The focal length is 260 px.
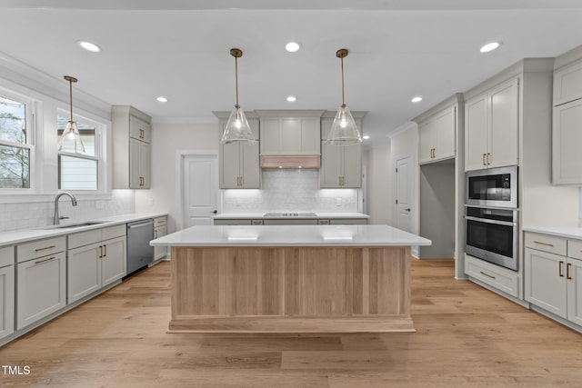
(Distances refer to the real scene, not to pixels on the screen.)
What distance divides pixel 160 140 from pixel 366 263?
173 inches

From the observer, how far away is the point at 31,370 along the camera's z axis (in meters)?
1.89

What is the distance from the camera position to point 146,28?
2219 mm

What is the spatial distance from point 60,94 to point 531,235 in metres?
5.81

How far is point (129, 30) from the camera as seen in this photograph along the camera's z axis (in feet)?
7.34

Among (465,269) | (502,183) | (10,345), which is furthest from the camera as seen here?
(465,269)

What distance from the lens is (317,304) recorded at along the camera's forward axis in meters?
2.36

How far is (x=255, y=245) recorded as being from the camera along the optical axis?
83.7 inches

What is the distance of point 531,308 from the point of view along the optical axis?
9.22 ft

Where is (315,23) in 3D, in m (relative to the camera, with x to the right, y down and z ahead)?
(0.20, -1.42, 2.17)

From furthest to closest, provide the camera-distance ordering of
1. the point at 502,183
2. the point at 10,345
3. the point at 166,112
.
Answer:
the point at 166,112 > the point at 502,183 > the point at 10,345

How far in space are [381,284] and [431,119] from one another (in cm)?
335

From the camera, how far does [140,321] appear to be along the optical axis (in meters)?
2.60

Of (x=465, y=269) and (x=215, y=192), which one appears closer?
(x=465, y=269)

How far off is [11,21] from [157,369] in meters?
2.96

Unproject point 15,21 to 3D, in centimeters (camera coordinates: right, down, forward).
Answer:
(-221, -139, 211)

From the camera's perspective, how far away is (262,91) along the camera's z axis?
3604 millimetres

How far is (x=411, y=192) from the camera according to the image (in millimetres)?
5215

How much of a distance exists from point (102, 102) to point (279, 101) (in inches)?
108

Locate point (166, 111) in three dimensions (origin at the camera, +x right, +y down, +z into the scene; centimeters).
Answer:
(-214, -142, 451)

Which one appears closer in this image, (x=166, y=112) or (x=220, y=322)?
(x=220, y=322)

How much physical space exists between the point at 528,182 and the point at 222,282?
11.0 ft

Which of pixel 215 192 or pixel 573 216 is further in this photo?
pixel 215 192
